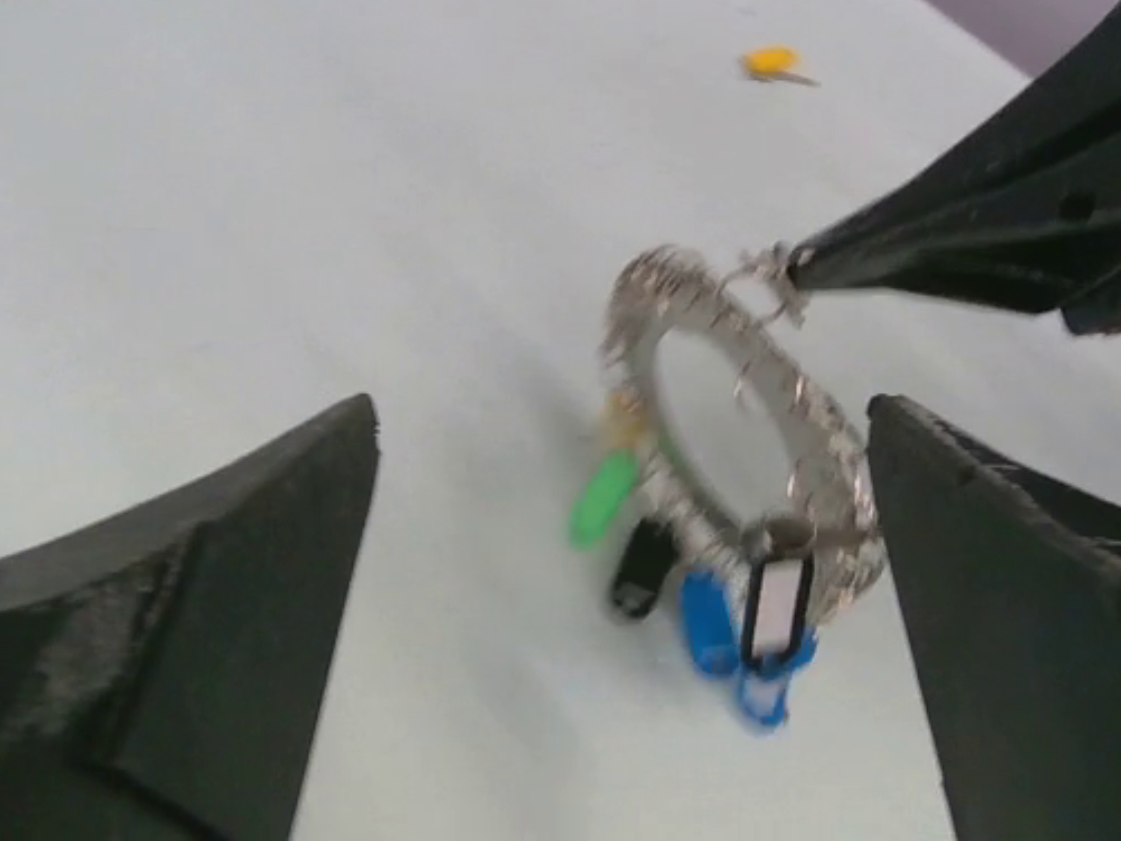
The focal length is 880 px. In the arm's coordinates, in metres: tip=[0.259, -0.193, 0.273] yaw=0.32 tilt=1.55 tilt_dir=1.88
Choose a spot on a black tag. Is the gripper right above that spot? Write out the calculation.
Black tag: at (650, 560)
Spot straight below the gripper: (502, 748)
Error right in the image ≈ 0.060 m
Error up in the image ≈ 0.080 m
Image right, in the arm's axes = (cos(yaw), sin(yaw)) = (cos(0.32), sin(0.32)) = (0.949, 0.315)
Image up, in the arm's axes = (-sin(yaw), cos(yaw)) = (-0.315, 0.949)
Move = error right * image right + error up * image up = 0.060 * (0.949, 0.315) + 0.080 * (-0.315, 0.949) = (0.032, 0.095) m
New position = tip + move = (0.259, -0.193) + (0.032, 0.095) = (0.291, -0.098) m
Distance to move = sqrt(0.032^2 + 0.095^2) = 0.100 m
Lined up (within 0.02 m)? 0.100 >= 0.02, so no
